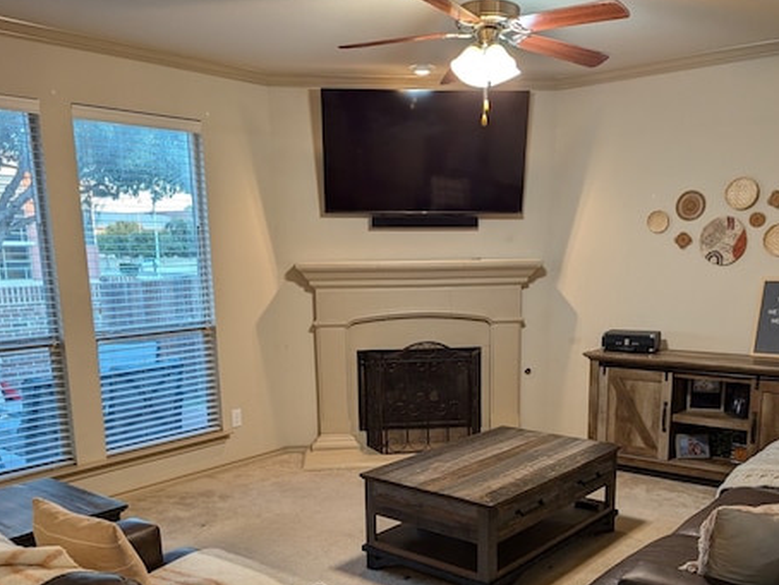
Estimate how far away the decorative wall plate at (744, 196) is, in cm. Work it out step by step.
Edge pixels: (724, 193), (759, 193)
Physical span ≈ 22.7 cm
Span in the image = 759 - 724 = 35 px
Focal length ≈ 750 px
Distance = focal length · physical span / span in the image = 750 · 22.7 / 35 = 486.4 cm
